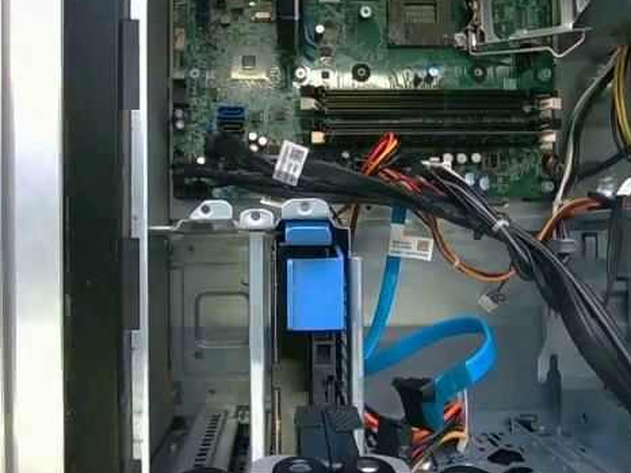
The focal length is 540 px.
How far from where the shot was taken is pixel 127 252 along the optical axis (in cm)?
18.0

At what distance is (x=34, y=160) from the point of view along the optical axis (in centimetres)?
34.4

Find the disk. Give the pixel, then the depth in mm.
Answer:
(316,289), 197 mm

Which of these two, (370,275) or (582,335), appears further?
(370,275)

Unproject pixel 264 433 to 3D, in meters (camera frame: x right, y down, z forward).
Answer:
(-0.019, 0.072, 0.199)

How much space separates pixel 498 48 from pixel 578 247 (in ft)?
0.437

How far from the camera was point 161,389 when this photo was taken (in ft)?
0.970

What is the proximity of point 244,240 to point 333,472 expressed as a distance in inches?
9.15

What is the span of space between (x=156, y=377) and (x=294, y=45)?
19.9 cm

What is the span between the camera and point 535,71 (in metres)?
0.346

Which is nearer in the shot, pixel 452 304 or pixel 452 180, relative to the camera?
pixel 452 180

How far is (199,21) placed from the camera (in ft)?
1.087

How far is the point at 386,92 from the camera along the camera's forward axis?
0.334 metres

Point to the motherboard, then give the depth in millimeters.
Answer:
[401,44], 339 millimeters

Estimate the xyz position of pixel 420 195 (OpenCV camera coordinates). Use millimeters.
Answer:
(53, -21, 278)

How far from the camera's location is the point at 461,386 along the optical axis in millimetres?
172

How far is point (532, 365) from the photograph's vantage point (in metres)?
0.363

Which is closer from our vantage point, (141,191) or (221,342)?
(141,191)

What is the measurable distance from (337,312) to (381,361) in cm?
6.5
